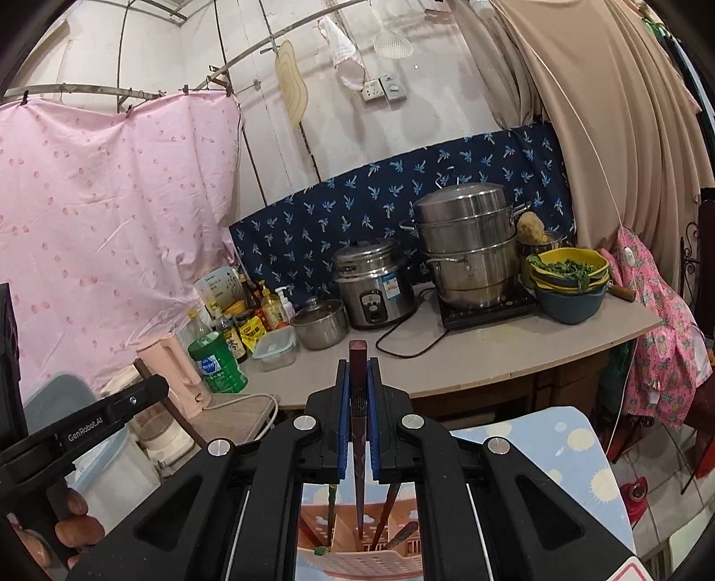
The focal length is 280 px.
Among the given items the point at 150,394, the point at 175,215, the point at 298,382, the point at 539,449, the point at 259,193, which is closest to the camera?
the point at 150,394

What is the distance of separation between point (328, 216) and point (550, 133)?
960 mm

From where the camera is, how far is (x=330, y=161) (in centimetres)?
106.9

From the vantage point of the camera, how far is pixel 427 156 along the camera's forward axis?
893 mm

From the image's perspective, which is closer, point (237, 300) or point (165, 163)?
point (165, 163)

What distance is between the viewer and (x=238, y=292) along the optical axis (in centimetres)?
116.6

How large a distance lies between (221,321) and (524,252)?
1064mm

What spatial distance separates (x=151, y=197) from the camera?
2.488 feet

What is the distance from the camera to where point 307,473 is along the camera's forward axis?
0.207ft

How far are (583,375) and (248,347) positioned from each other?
1.18m

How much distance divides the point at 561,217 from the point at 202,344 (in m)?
1.26

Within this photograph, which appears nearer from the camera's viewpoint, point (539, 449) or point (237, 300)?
point (539, 449)

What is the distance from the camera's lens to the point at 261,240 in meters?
1.16

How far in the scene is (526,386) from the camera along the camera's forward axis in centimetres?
63.5

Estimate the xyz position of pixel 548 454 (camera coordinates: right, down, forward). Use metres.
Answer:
(0.311, 0.253, 0.322)

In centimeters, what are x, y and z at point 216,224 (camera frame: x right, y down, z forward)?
(-60.6, -32.1, 103.3)

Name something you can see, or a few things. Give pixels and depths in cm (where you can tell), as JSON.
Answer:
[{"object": "reddish-brown chopstick", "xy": [358, 447]}, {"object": "light blue dotted cloth", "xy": [536, 442], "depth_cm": 35.7}]

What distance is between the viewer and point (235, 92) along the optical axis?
974 millimetres
